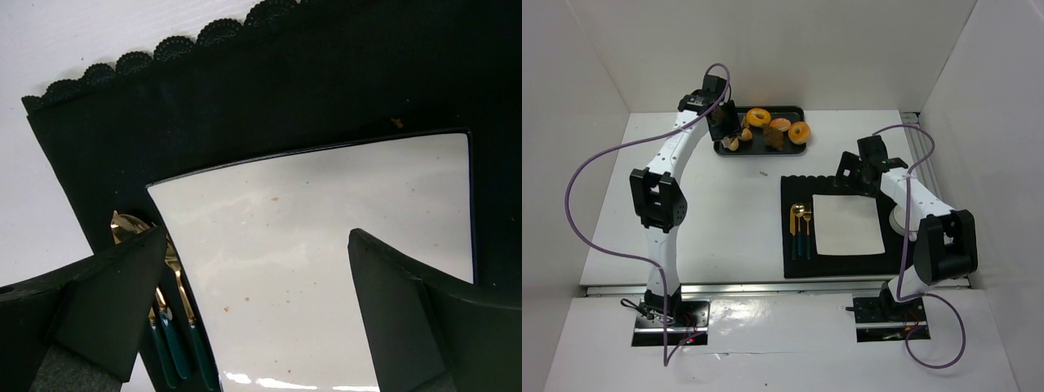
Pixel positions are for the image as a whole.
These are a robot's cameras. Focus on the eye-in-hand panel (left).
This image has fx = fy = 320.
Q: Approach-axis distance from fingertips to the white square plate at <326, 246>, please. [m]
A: Roughly 0.039 meters.
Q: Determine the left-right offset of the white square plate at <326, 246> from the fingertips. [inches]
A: Roughly 1.9 inches right for the white square plate at <326, 246>.
